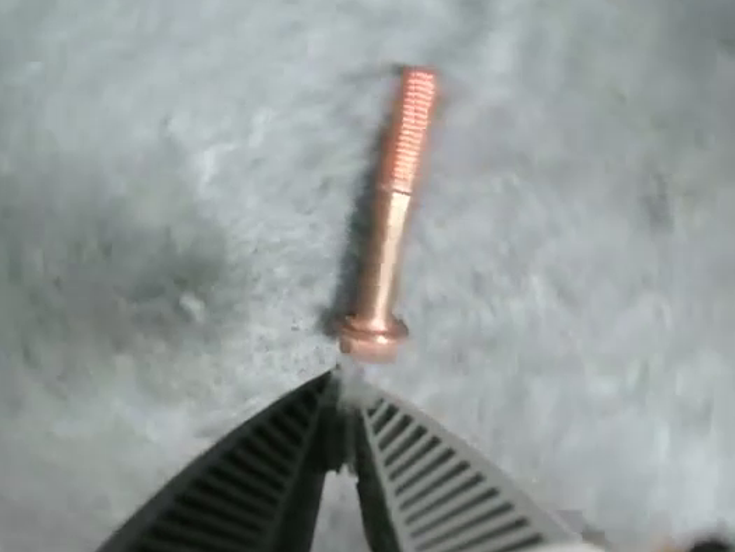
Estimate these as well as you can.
pixel column 178, row 415 depth value - 18.7 centimetres
less depth (the copper bolt at column 388, row 217 vs pixel column 74, row 493) - the copper bolt at column 388, row 217
pixel column 25, row 398/pixel column 728, row 383 closer to camera - pixel column 728, row 383
depth at pixel column 590, row 320 - 16.6 centimetres
